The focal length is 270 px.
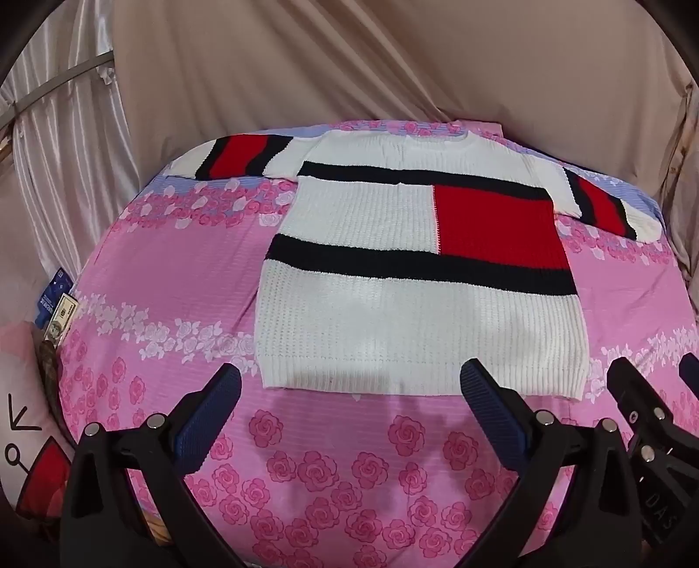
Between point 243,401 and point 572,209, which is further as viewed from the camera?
point 572,209

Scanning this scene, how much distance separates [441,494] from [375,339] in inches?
6.40

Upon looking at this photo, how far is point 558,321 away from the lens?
0.237 meters

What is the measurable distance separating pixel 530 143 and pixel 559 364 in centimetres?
53.7

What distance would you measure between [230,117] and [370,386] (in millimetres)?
689

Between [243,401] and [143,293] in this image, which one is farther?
[143,293]

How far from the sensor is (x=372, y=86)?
475 millimetres

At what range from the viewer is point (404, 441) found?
7.93 inches

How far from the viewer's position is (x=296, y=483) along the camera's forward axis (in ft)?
0.607

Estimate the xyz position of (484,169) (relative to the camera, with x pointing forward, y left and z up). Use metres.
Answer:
(0.402, -0.240, 0.207)

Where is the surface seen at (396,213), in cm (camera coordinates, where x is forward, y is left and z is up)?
(35.7, -6.6, 10.0)

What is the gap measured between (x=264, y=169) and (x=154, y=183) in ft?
1.171

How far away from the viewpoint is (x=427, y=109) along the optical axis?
1.677ft

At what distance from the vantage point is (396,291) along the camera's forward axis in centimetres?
28.6

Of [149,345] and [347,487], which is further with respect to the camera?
[149,345]

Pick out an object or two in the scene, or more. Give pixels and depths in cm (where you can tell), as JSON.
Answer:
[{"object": "pink rose-print bedsheet", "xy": [332, 462], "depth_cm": 19.5}, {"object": "small knit sweater", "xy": [393, 315], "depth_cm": 27.1}, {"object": "pillow", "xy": [26, 415]}]

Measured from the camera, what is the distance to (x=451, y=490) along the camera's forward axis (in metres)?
0.171

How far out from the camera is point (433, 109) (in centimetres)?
50.4
